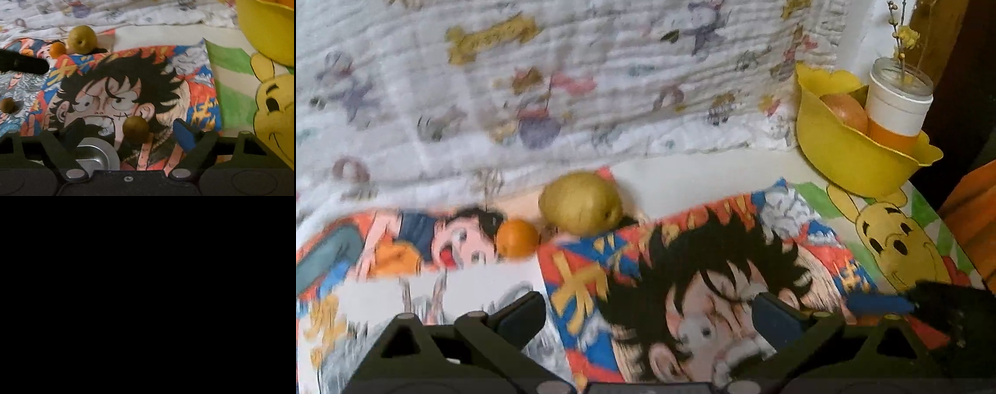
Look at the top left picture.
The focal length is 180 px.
**how wide would u say the small brownish-green round fruit at (136, 129) is
A rough figure will do.**
3 cm

**Roughly how far is the yellow-green pear at (81, 39) from the small orange at (57, 49) in the actual scene?
A) 7 cm
B) 5 cm**
A

**Q: distance between the small brownish-green round fruit at (136, 129) and the yellow bowl at (271, 31)?
A) 91 cm
B) 43 cm
C) 20 cm
D) 196 cm**
C

**Estimate depth: the metal tray at (98, 155).
A) 17 cm
B) 9 cm
C) 4 cm
D) 2 cm**
A

